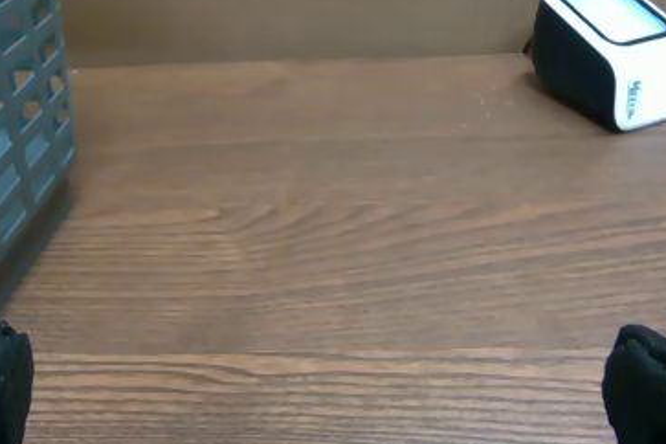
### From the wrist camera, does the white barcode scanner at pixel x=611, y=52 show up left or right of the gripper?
right

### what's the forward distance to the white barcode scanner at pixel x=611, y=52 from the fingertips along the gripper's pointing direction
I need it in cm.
36.5

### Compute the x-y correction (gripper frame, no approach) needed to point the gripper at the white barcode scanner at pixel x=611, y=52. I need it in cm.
right by 23.1, down by 6.4

